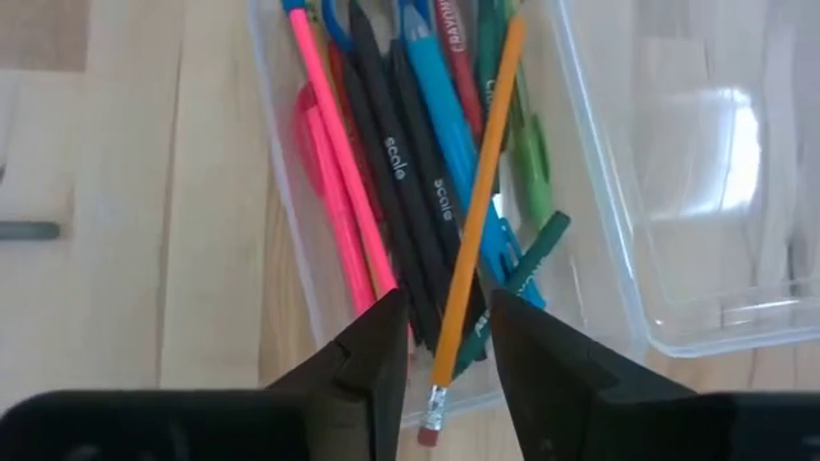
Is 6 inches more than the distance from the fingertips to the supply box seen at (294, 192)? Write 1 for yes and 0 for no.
1
